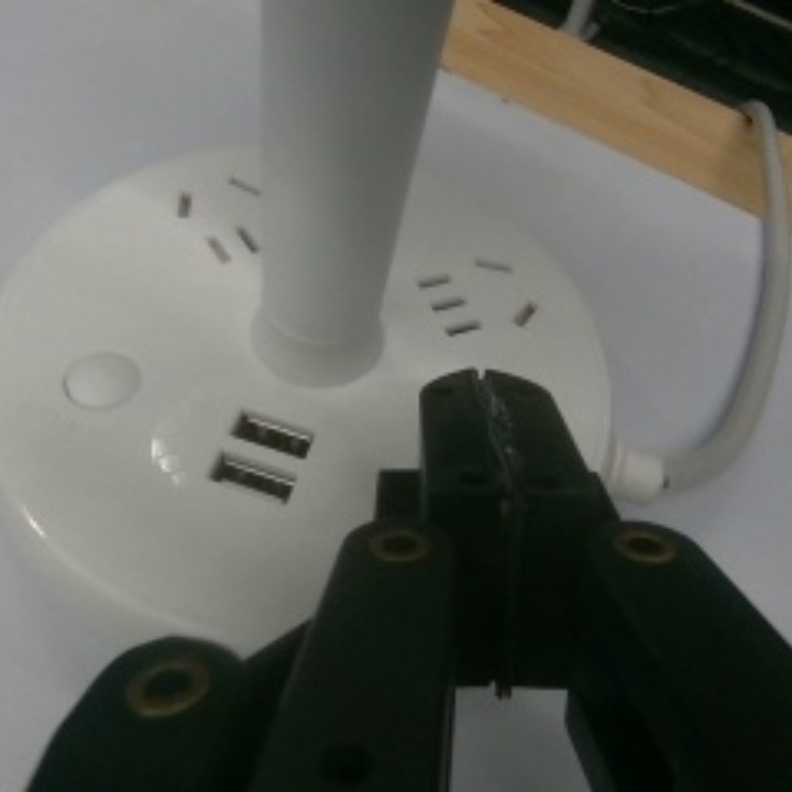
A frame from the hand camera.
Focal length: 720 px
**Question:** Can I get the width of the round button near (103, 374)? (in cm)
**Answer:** Close to 1.2 cm.

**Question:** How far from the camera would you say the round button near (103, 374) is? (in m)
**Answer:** About 0.121 m.

